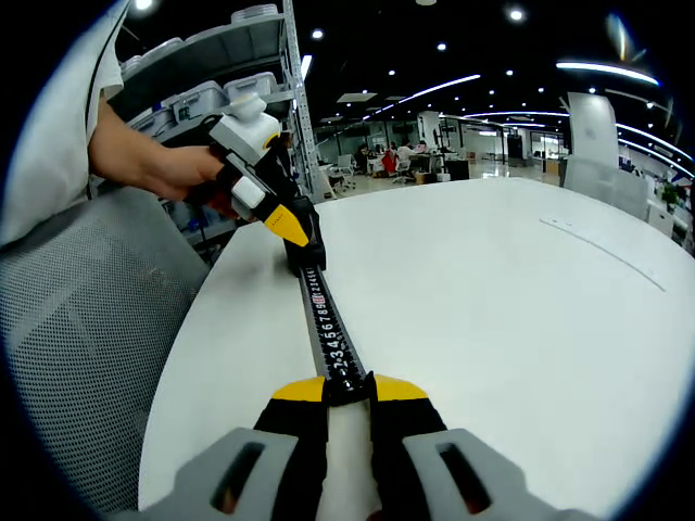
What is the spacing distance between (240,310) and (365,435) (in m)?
0.177

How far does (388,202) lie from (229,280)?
0.388m

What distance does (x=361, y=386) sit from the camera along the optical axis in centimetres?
11.1

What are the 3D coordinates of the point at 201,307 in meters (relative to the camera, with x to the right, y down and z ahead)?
(-0.181, 0.047, 0.231)

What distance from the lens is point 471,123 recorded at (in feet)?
15.554

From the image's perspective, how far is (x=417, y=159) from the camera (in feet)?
14.199

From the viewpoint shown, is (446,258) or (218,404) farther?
(446,258)

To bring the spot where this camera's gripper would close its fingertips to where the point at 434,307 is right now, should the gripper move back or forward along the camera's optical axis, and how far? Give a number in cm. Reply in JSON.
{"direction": "forward", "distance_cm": 5.2}

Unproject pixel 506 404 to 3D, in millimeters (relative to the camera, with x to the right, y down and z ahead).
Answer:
(87, 76, 90)

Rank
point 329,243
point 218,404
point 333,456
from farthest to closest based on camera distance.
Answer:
point 329,243 → point 218,404 → point 333,456

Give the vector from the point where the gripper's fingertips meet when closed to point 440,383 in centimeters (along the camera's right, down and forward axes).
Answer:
(4.8, 0.6, -0.9)

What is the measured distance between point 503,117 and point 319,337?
741.6 centimetres

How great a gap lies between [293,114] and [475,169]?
15.037 ft

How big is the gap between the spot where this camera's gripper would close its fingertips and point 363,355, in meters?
0.023

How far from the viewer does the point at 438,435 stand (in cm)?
5.5

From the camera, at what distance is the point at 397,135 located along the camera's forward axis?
17.417 ft

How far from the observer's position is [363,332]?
167mm

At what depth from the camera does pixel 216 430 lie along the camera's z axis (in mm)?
98

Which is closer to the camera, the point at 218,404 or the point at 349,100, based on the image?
the point at 218,404

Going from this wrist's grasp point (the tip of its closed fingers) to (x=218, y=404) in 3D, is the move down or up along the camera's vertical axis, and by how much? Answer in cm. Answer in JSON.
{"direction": "down", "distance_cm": 3.1}

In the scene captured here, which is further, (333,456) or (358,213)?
(358,213)

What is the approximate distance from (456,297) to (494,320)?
4.2 centimetres

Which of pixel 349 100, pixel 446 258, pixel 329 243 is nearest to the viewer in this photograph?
pixel 446 258

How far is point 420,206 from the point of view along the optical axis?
45.4 cm

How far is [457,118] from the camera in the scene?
476.5 centimetres

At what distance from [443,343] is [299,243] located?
166 millimetres

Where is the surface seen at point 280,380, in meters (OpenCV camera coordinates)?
(-0.047, 0.075, 0.136)
